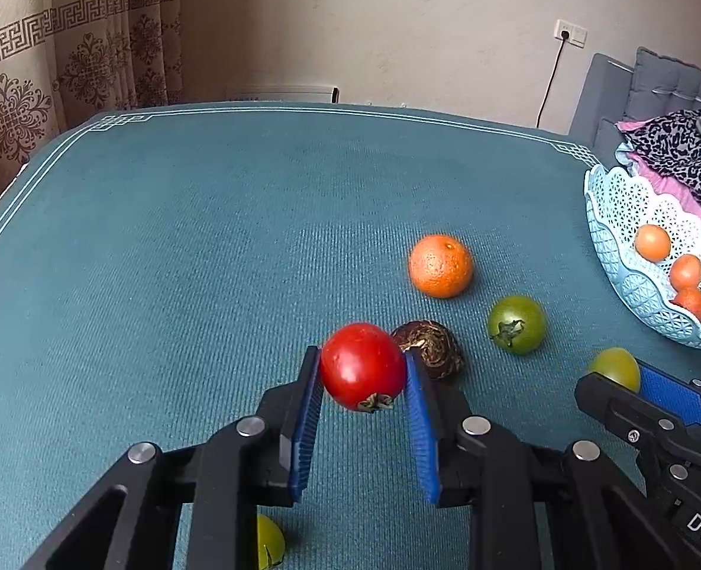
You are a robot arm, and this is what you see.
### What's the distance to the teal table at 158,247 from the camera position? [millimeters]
It's about 228 mm away.

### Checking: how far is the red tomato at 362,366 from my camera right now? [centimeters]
Depth: 10.6 cm.

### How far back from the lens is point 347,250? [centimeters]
It's about 24.7 cm away.

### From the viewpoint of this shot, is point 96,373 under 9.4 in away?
Yes.

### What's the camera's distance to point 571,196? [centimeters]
It's 34.9 cm away.

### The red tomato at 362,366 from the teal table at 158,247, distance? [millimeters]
Just about 190 mm.

